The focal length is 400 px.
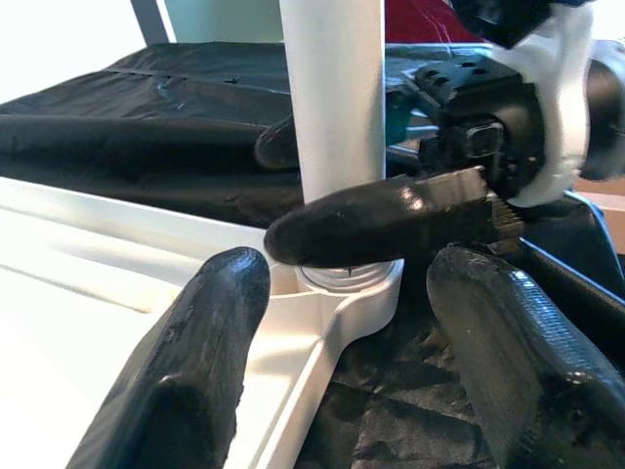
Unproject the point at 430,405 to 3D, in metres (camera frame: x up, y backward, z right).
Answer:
(-0.075, -0.171, 0.049)

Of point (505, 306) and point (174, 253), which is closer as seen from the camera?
point (505, 306)

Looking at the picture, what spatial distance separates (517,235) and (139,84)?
60.7cm

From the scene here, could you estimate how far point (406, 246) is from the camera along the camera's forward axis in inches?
5.42

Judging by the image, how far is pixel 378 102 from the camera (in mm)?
150

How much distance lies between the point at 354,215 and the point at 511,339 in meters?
0.076

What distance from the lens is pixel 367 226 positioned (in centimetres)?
13.5

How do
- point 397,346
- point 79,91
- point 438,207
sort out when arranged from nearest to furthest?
point 438,207 → point 397,346 → point 79,91

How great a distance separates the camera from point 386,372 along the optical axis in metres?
0.187

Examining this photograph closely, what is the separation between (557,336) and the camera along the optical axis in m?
0.062

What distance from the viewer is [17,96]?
0.636 m

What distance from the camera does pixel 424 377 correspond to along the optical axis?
0.597 feet

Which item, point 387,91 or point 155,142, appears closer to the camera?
point 387,91

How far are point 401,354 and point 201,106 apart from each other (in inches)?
15.69

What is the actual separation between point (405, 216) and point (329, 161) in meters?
0.042

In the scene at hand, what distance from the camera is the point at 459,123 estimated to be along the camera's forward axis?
5.49 inches

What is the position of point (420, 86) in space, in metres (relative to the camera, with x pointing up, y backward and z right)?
(0.059, -0.158, 0.041)

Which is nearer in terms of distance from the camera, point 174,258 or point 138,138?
point 174,258

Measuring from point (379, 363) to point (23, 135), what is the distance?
1.365ft

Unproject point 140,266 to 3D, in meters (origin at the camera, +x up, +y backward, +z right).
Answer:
(-0.020, -0.251, -0.113)

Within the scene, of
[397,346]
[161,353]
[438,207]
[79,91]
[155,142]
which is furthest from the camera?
[79,91]

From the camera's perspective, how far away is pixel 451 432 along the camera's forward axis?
0.161 metres

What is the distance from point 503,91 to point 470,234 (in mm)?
51
